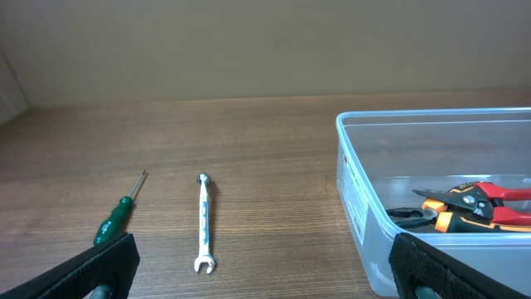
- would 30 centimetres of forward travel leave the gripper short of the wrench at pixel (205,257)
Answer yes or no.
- No.
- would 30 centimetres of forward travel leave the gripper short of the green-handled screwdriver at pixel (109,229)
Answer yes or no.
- No.
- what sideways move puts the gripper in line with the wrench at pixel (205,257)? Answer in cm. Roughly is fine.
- Approximately 6 centimetres left.
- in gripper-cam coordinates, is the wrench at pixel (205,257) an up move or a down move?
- Move down in the image.
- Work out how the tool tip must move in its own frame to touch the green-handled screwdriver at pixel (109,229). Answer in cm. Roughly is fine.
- It's 17 centimetres left, 14 centimetres down and 15 centimetres forward.
